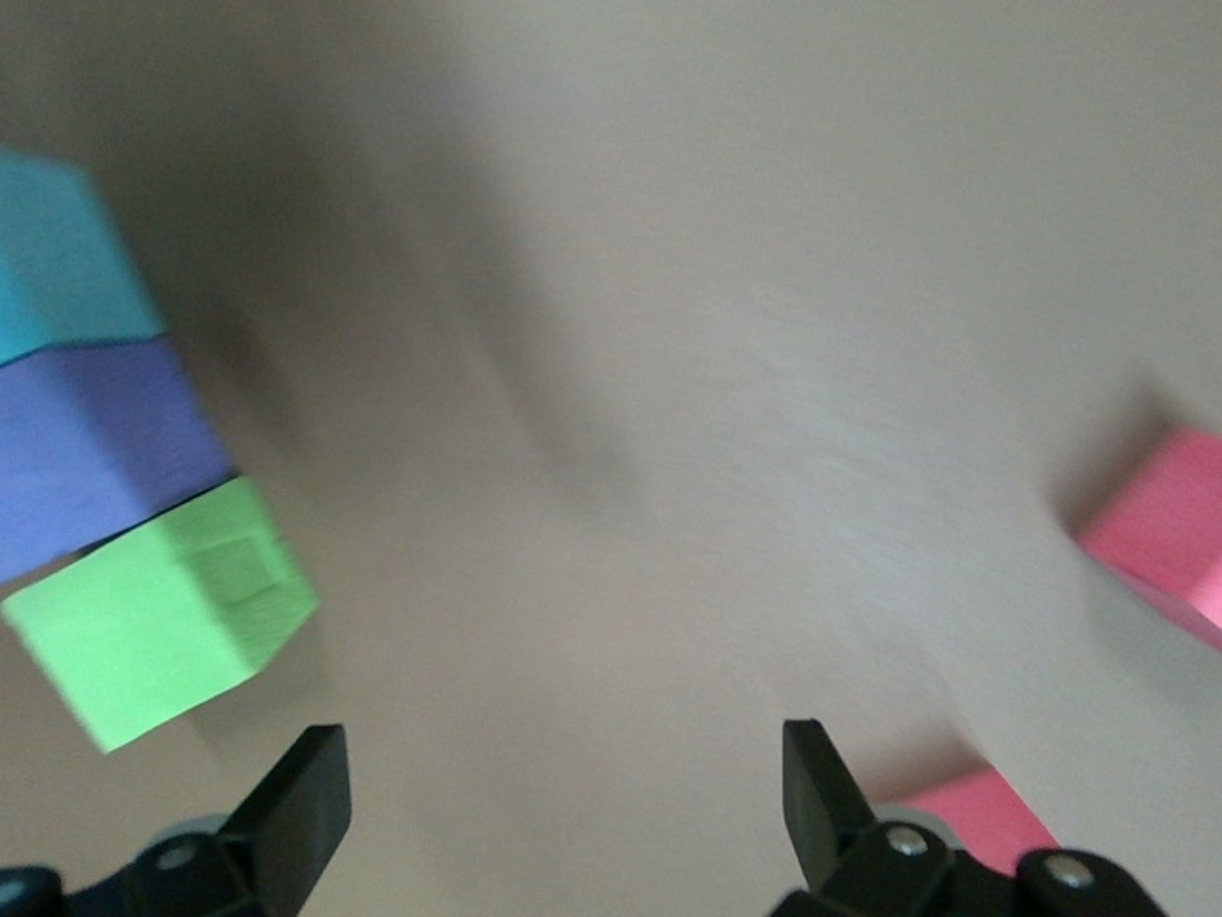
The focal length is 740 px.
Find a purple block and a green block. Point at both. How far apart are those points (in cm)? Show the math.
Purple block: pixel (107, 440), depth ≈ 23.1 cm
Green block: pixel (163, 619), depth ≈ 23.4 cm
Offset in the image plane ≈ 5.9 cm
Depth offset = 23.4 − 23.1 = 0.3 cm
Distance = √(offset in the image plane² + depth offset²) = √(5.9² + 0.3²) = 5.9 cm
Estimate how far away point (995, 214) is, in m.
0.27
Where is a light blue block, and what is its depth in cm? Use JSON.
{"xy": [69, 281], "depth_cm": 24.3}
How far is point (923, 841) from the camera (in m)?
0.10
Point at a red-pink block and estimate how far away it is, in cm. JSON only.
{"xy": [1156, 535], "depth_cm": 25.7}
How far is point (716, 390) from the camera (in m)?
0.28
